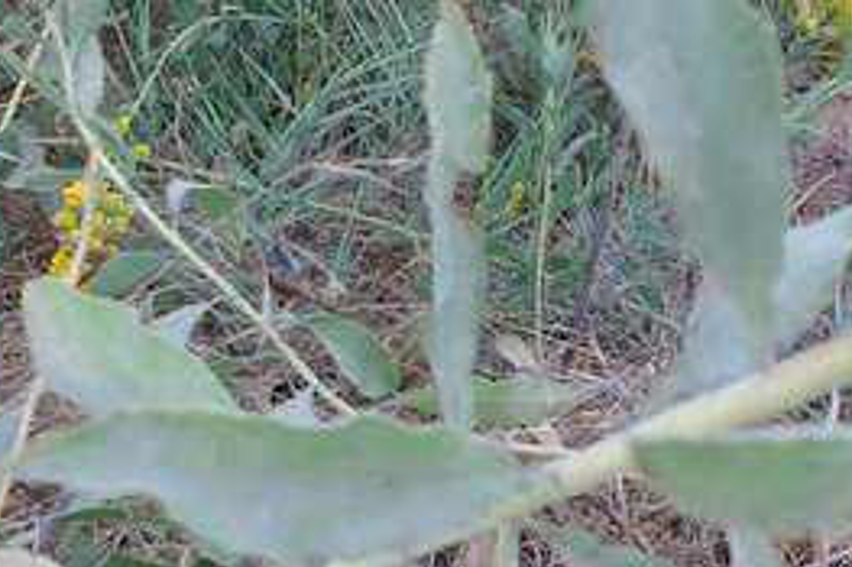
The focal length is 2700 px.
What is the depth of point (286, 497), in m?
0.49
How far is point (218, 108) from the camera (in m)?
0.86
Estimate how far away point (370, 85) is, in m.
0.85
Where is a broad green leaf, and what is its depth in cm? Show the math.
Pixel: (283, 477)
Opposite edges: (30, 458), (510, 490)
Size in the image = √((510 - 30)² + (490 - 458)²) = 481 px
Actual size ≈ 8.7 cm
Depth = focal length · actual size / size in the image = 2700 · 8.7 / 481 = 48.8 cm
